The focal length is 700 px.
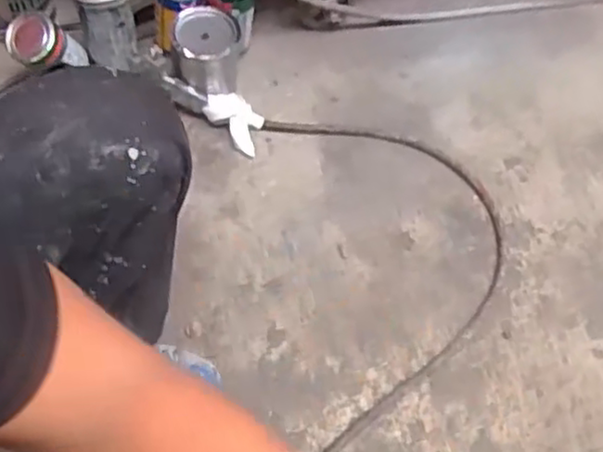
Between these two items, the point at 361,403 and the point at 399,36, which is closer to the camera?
the point at 361,403

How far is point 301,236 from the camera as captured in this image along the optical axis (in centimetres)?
99.4

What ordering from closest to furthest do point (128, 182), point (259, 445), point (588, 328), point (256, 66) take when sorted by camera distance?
1. point (259, 445)
2. point (128, 182)
3. point (588, 328)
4. point (256, 66)

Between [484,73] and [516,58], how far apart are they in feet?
0.227

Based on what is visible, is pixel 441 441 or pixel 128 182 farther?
pixel 441 441

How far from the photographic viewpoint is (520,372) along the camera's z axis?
89.9 centimetres

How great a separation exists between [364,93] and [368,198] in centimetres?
19.2

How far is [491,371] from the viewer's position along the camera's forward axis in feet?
2.934

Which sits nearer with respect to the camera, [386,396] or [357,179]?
[386,396]

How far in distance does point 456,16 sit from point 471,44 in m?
0.057

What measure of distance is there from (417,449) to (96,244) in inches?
21.59

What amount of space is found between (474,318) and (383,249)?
0.148 metres

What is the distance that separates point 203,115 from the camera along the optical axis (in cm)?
100.1

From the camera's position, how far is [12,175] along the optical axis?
39.5 cm

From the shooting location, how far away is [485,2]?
1.226m

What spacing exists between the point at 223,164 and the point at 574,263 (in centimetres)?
50.3

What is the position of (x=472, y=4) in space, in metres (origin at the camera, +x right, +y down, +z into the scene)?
(0.279, -0.366, 1.220)

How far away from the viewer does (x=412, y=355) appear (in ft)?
2.928

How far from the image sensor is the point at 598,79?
119.9 centimetres

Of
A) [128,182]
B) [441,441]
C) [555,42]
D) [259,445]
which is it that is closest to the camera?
[259,445]

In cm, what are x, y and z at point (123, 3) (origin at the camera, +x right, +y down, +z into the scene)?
(-23.8, -29.7, 93.5)

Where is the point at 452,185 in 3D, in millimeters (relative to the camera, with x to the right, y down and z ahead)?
(213, -56, 1039)

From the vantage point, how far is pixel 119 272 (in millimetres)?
482
